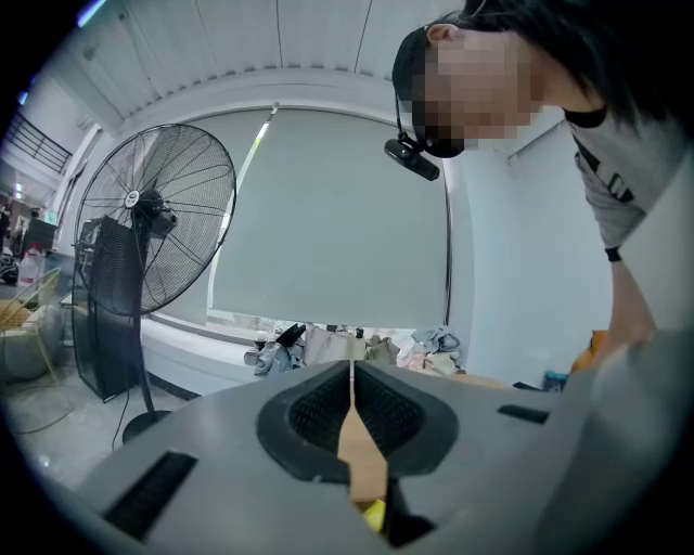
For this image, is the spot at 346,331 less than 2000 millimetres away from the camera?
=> Yes
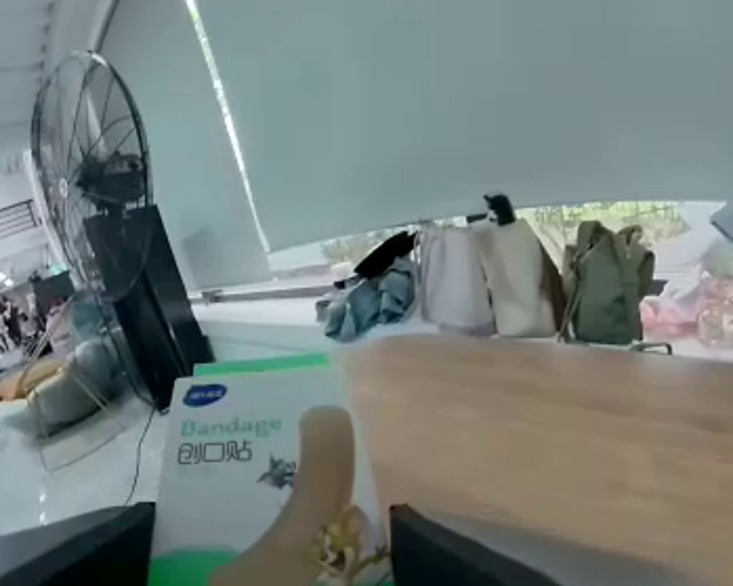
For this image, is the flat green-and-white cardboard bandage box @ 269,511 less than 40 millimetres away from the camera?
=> No
